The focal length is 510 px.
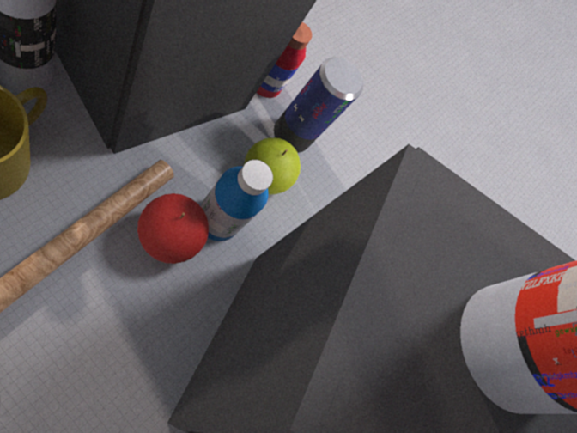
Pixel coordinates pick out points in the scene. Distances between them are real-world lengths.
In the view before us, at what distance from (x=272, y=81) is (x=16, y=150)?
0.316m

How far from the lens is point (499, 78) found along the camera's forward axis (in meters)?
0.884

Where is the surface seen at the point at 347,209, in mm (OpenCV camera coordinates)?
(43, -5, 376)

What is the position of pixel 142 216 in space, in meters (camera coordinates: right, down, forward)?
(-0.144, 0.000, 0.492)

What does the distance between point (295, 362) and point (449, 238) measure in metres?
0.126

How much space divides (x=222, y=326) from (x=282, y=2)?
1.029ft

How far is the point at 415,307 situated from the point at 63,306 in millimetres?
339

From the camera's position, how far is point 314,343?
28.0cm

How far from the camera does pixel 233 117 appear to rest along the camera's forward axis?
63.1cm

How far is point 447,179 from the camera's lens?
0.346m

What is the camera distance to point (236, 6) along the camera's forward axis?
411mm

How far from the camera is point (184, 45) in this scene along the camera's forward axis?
16.58 inches

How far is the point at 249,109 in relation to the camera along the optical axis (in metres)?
0.645

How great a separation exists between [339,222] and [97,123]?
313mm

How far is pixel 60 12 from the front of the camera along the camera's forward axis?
19.56 inches

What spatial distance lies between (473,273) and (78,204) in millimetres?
384

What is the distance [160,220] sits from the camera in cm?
48.0

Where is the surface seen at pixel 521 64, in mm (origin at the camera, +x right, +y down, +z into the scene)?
(411, -269, 926)
